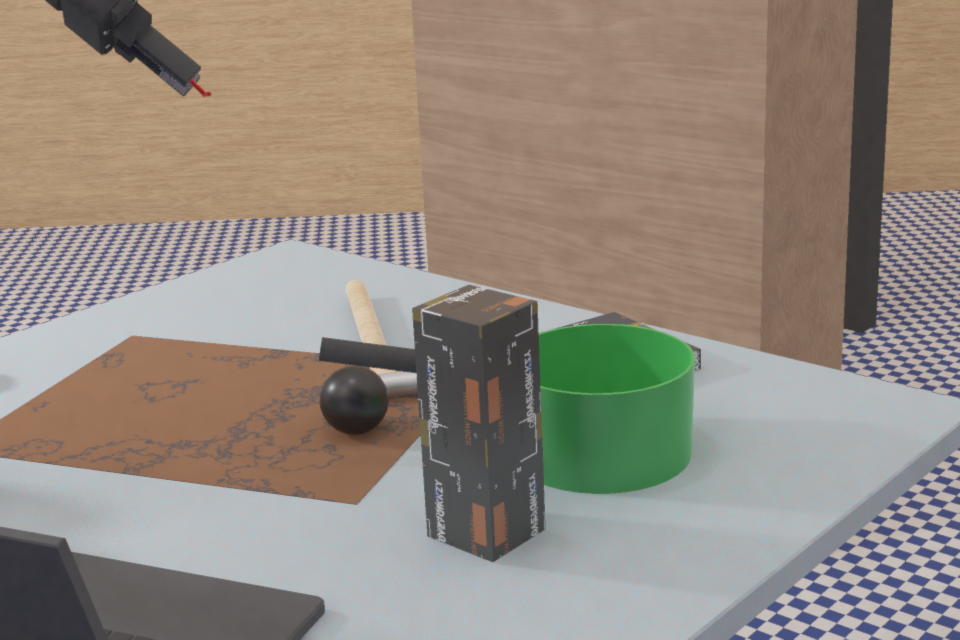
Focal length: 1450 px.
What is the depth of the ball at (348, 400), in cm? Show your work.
Physical size ≈ 6.5 cm
Endpoints: (319, 400), (388, 400)
Size in pixels = 388 - 319 = 69 px
Depth = focal length × physical size / size in pixels = 1450 × 6.5 / 69 = 136.6 cm
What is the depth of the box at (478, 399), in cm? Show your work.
Physical size ≈ 21.9 cm
Endpoints: (474, 286), (485, 559)
Size in pixels = √((485 - 474)² + (559 - 286)²) = 273 px
Depth = focal length × physical size / size in pixels = 1450 × 21.9 / 273 = 116.3 cm
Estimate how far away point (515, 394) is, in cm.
113.5
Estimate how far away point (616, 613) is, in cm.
107.9
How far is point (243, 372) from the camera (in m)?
1.560
